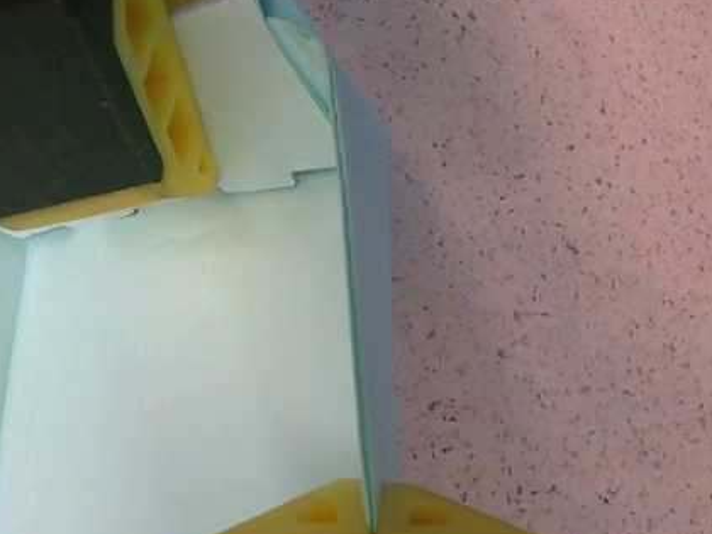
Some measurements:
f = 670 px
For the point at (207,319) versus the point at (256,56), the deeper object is the point at (207,319).
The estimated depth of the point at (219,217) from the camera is 16.0 cm.
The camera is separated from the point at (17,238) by 17.4 cm.
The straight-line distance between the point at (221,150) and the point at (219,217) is 2.8 cm.
